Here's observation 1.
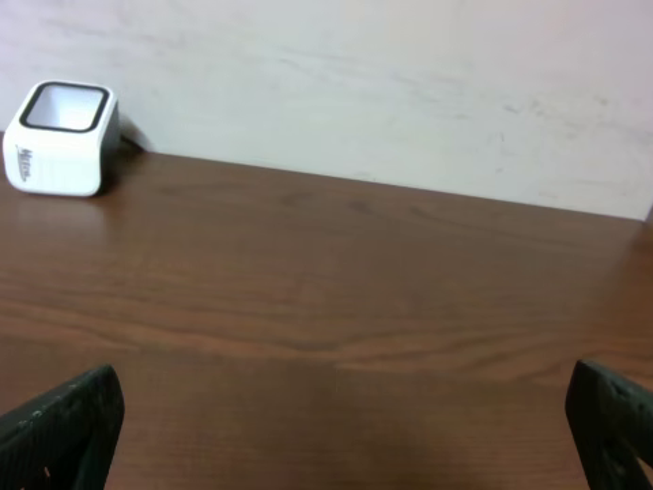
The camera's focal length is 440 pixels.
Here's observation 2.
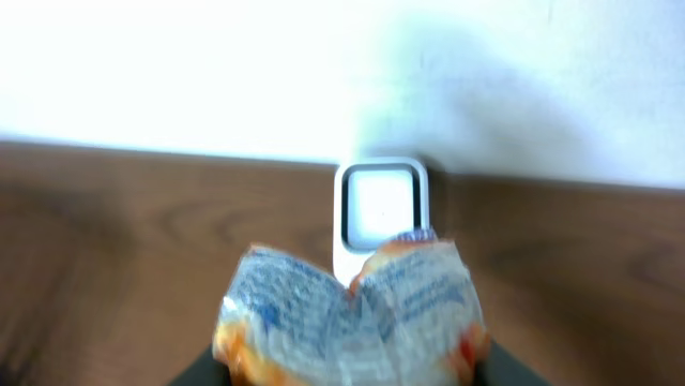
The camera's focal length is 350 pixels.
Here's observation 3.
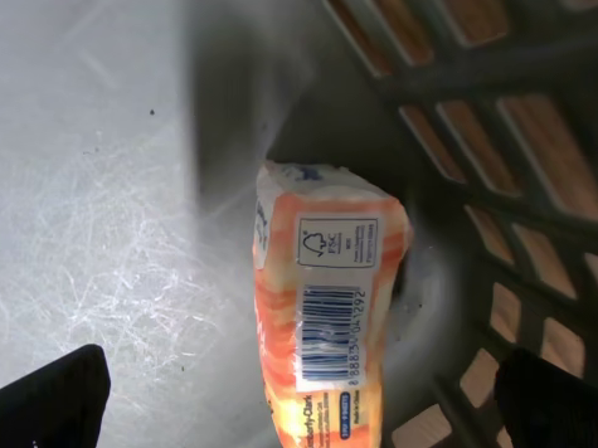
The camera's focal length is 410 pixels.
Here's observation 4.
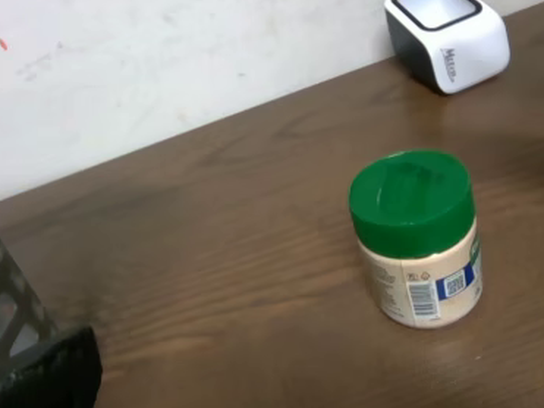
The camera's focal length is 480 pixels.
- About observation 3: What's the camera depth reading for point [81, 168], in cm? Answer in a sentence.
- From where the picture was taken, point [81, 168] is about 13 cm away.
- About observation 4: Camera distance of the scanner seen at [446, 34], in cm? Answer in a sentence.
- The camera sees the scanner seen at [446, 34] at a depth of 45 cm.
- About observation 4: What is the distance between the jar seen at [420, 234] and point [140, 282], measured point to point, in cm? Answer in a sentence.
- The vector from the jar seen at [420, 234] to point [140, 282] has a length of 25 cm.
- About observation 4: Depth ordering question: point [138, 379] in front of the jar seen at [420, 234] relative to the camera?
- no
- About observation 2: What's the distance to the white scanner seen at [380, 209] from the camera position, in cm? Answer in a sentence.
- The scene depth at the white scanner seen at [380, 209] is 32 cm.
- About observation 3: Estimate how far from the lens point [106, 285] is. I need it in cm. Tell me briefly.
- Measured from the camera, point [106, 285] is 14 cm away.
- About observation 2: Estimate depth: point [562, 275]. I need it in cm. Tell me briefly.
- Looking through the camera, point [562, 275] is about 34 cm away.
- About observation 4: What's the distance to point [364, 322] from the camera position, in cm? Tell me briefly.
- Point [364, 322] appears at a camera distance of 29 cm.
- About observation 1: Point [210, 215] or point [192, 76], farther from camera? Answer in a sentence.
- Comparing how far point [210, 215] and point [192, 76] are from the camera, the farther is point [192, 76].
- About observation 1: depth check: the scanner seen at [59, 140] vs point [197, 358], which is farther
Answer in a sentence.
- In terms of distance to the camera, between the scanner seen at [59, 140] and point [197, 358] the larger belongs to the scanner seen at [59, 140].
